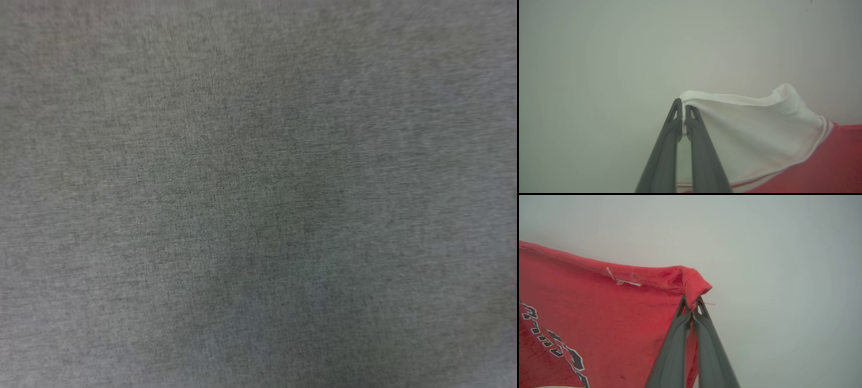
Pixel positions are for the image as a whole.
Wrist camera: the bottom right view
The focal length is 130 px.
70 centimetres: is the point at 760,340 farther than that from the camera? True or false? False.
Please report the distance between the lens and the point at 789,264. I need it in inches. ~8.9 inches.
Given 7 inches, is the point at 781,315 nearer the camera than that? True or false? False.
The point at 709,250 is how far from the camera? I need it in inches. ~9.0 inches.
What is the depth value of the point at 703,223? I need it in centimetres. ~21.7 centimetres.
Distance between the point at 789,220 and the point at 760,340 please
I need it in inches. ~9.2 inches.
